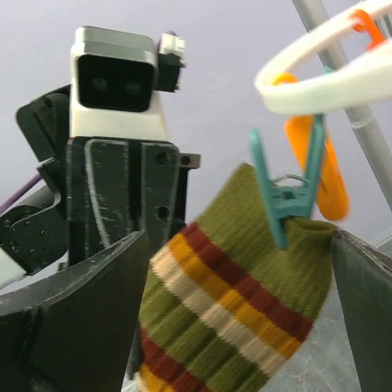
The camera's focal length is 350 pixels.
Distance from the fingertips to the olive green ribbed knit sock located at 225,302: 0.031 metres.
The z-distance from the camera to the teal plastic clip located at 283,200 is 0.144 metres.
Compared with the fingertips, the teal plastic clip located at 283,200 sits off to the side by 0.018 metres to the right.
